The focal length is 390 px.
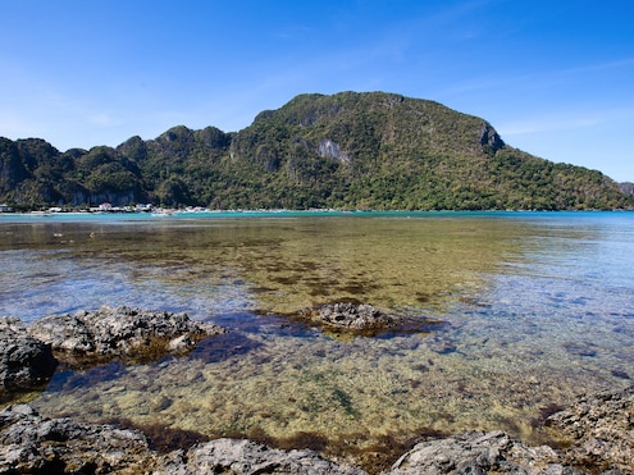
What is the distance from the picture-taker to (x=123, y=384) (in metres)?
7.88

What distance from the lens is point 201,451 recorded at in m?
5.13

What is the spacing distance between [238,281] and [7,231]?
2210 inches

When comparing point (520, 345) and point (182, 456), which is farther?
point (520, 345)

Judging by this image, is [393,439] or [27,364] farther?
[27,364]

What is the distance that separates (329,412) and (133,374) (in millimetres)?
4468

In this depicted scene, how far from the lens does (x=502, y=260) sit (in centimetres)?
2409

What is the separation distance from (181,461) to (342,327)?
6.54 m

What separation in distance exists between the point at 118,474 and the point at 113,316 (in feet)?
21.7

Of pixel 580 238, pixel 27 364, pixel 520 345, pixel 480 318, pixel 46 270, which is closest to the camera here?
pixel 27 364

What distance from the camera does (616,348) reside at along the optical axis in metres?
9.25

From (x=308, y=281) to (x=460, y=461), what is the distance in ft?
44.4

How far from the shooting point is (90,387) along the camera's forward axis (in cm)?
777

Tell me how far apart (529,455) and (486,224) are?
7081 cm

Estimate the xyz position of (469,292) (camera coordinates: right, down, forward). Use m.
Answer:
(6.13, 2.23, 15.32)

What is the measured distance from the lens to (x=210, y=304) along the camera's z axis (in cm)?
1403

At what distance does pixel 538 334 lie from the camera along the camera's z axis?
1037 centimetres

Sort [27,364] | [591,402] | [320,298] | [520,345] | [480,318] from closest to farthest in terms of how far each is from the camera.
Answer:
[591,402] < [27,364] < [520,345] < [480,318] < [320,298]

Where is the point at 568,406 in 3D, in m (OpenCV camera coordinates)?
(4.43, 2.99, 6.64)

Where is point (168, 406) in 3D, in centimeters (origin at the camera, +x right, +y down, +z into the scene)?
(-263, 302, 695)

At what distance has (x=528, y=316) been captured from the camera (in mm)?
11981

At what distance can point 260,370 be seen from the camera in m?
8.44

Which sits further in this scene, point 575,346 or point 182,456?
point 575,346
